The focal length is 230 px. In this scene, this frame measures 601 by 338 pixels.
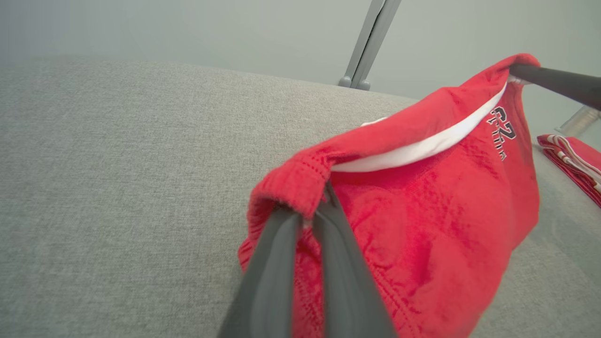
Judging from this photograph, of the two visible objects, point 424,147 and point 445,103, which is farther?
point 445,103

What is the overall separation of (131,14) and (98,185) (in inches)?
23.43

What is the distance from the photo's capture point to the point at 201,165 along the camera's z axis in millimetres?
182

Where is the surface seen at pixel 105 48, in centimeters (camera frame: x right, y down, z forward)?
(-50.8, -29.6, 57.2)

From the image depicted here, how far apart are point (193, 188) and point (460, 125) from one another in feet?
0.714

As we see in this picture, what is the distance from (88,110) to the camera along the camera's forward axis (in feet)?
0.660

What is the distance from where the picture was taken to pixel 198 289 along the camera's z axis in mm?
125

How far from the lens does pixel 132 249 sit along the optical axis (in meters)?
0.131

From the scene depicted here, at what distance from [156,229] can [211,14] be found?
598 millimetres

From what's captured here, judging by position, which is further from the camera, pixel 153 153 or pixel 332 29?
pixel 332 29

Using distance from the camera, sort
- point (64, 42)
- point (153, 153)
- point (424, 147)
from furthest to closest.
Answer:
1. point (64, 42)
2. point (153, 153)
3. point (424, 147)

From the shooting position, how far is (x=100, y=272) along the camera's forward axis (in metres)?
0.120

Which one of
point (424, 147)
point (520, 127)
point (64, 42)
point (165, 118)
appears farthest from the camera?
point (64, 42)

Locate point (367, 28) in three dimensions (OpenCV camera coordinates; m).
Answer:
(0.188, -0.372, 0.629)

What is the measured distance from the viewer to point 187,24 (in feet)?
1.852

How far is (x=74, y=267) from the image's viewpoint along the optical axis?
0.389 feet

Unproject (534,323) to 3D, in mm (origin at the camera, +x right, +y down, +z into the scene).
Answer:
(171, 119, 154)

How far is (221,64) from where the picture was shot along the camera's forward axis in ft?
2.108

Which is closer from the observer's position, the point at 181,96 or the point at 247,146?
the point at 247,146

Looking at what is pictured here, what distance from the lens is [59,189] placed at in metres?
0.145

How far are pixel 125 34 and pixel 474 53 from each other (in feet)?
3.320

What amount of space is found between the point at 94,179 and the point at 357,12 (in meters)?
0.670
